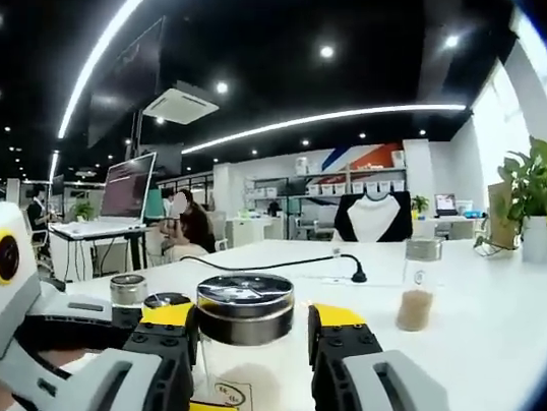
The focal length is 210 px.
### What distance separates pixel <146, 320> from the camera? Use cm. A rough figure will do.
7 cm

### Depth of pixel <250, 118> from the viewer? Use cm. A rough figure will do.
420 cm

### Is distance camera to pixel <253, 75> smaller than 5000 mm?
yep

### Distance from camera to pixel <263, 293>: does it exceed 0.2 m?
nope

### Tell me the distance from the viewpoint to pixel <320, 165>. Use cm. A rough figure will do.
552 cm

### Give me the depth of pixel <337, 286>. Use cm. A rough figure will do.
42 cm

